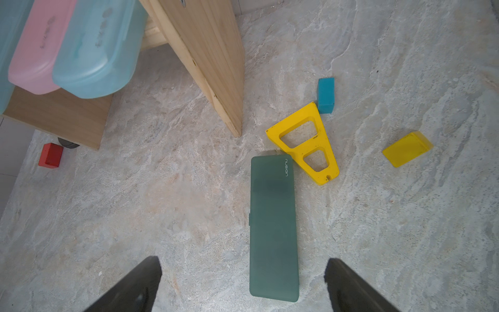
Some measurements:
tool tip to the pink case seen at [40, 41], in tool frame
left: 191 mm / up: 111 mm / forward: 131 mm
